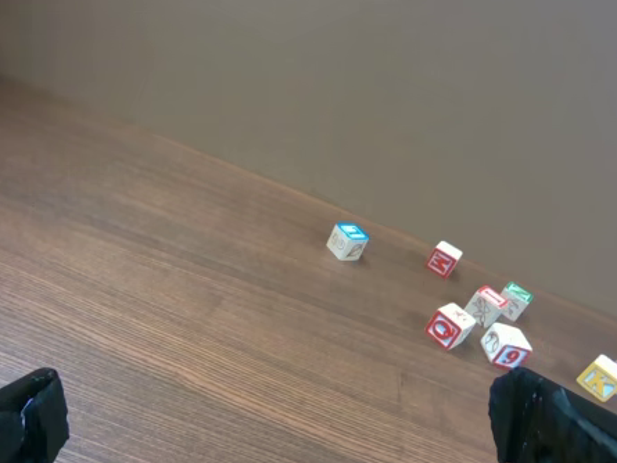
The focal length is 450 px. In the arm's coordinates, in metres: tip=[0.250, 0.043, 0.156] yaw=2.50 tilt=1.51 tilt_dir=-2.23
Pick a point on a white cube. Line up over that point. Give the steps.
White cube: pixel (348, 239)
Where the gripper would land: below the image
Offset right in the image ≈ 0.121 m
Offset up in the image ≈ 0.363 m
Image right, in the arm's axes = (cos(yaw), sin(yaw)) = (cos(2.50), sin(2.50)) = (-0.801, 0.598)
Image up, in the arm's axes = (-sin(yaw), cos(yaw)) = (-0.598, -0.801)
Move = offset right * image right + offset up * image up = 0.121 * (-0.801, 0.598) + 0.363 * (-0.598, -0.801) = (-0.314, -0.218) m
Target = tip + move = (0.250, 0.043) + (-0.314, -0.218) = (-0.064, -0.175) m
Distance to move = sqrt((-0.314)^2 + (-0.218)^2) = 0.382 m
Already lined up (within 0.02 m)? 0.382 >= 0.02, so no
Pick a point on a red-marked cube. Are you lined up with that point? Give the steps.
Red-marked cube: pixel (449, 326)
Where the gripper would land: below the image
Offset right in the image ≈ 0.214 m
Offset up in the image ≈ 0.260 m
Image right, in the arm's axes = (cos(yaw), sin(yaw)) = (cos(2.50), sin(2.50)) = (-0.801, 0.598)
Image up, in the arm's axes = (-sin(yaw), cos(yaw)) = (-0.598, -0.801)
Move = offset right * image right + offset up * image up = 0.214 * (-0.801, 0.598) + 0.260 * (-0.598, -0.801) = (-0.327, -0.080) m
Target = tip + move = (0.250, 0.043) + (-0.327, -0.080) = (-0.077, -0.037) m
Distance to move = sqrt((-0.327)^2 + (-0.080)^2) = 0.337 m
Lined up (within 0.02 m)? 0.337 >= 0.02, so no
